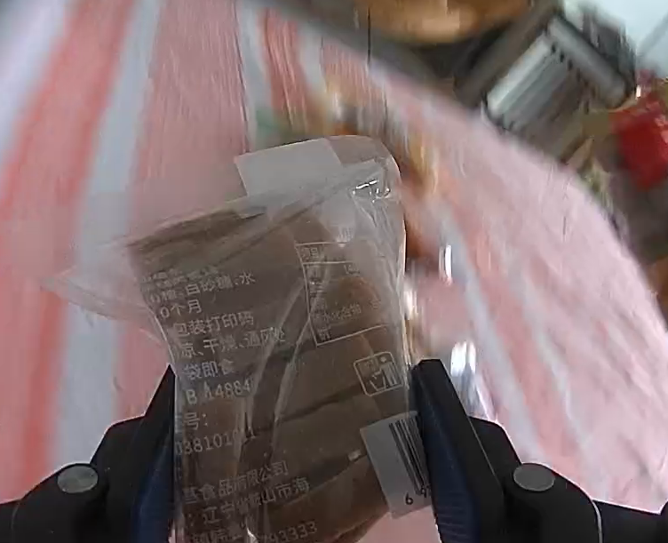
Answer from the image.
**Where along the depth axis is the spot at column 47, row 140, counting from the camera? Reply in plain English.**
That's 301 millimetres.

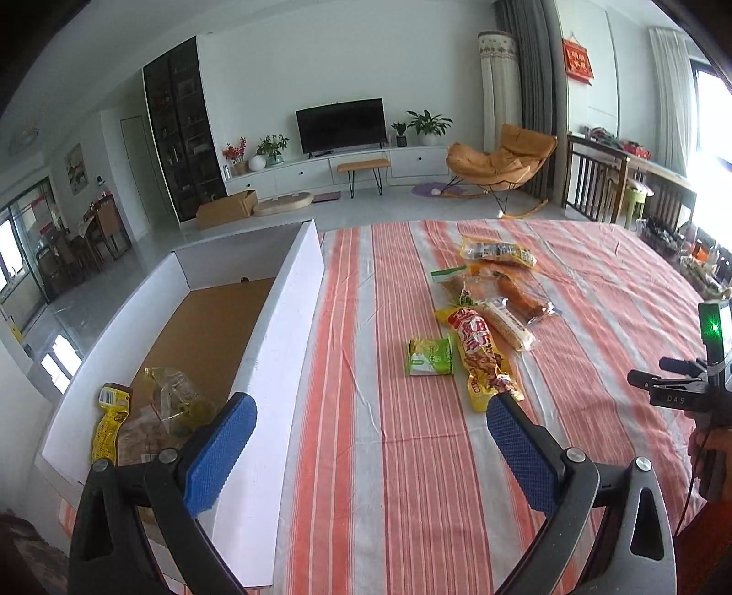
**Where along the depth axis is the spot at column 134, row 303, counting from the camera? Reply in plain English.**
That's 361 millimetres.

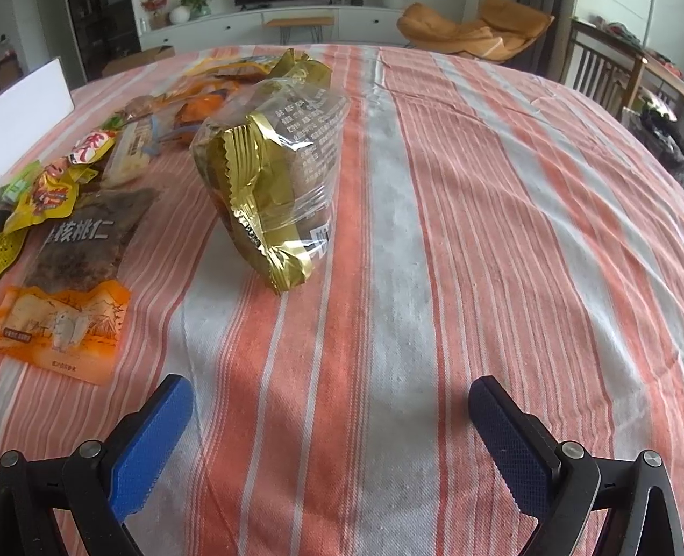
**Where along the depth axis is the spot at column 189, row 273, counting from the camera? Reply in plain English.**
That's 144 millimetres.

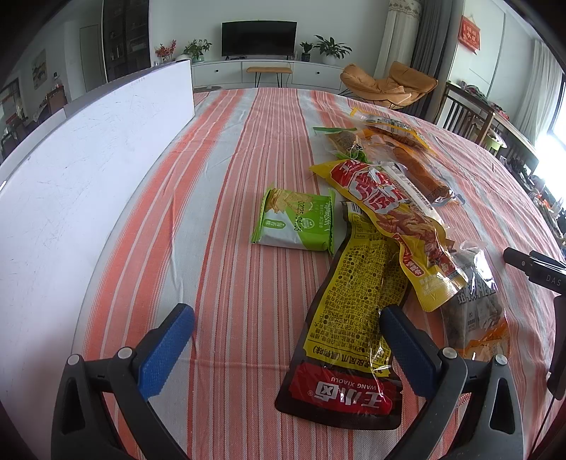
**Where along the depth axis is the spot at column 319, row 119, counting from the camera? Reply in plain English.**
That's 293 millimetres.

